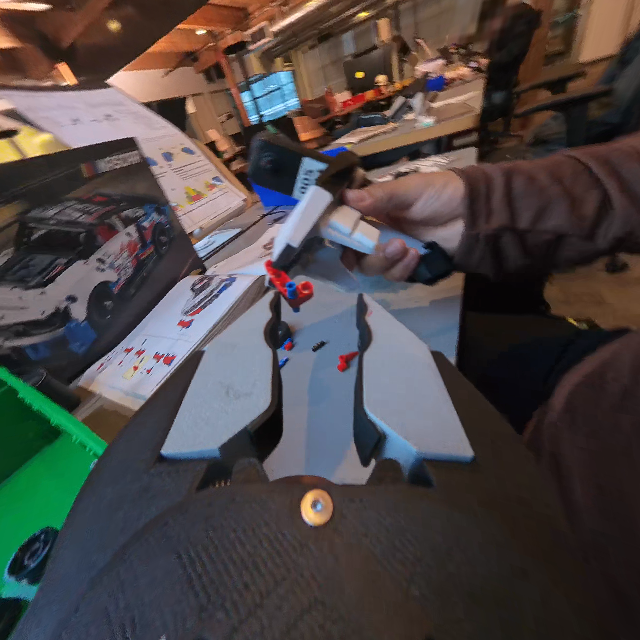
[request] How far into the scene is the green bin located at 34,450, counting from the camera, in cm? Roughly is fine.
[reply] 29 centimeters.
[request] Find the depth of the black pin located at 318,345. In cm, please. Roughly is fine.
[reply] 30 centimeters.
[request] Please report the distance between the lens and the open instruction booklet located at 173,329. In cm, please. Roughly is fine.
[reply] 39 centimeters.
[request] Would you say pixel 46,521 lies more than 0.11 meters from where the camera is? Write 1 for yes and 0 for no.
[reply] 1
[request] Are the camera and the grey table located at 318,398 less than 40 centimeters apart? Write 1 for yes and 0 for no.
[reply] 1
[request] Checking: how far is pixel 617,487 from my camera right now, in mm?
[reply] 129 millimeters.
